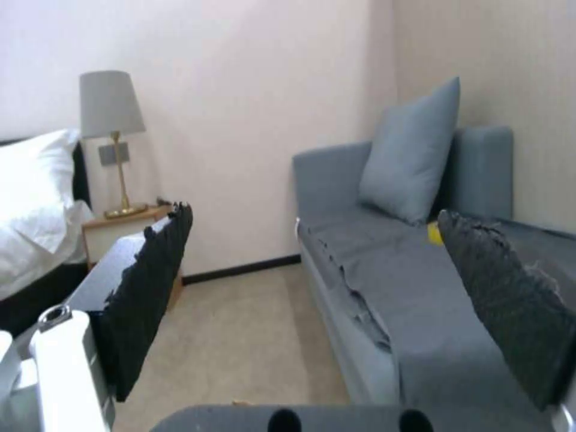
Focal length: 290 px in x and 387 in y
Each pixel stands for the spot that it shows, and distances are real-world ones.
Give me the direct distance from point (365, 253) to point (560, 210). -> About 66.0 cm, straight-line.
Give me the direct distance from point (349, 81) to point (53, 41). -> About 183.9 cm, straight-line.
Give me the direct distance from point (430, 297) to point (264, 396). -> About 60.6 cm, straight-line.
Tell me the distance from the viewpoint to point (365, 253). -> That's 101.1 cm.
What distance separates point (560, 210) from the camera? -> It's 97.8 cm away.
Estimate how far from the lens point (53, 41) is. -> 174.1 cm, roughly.
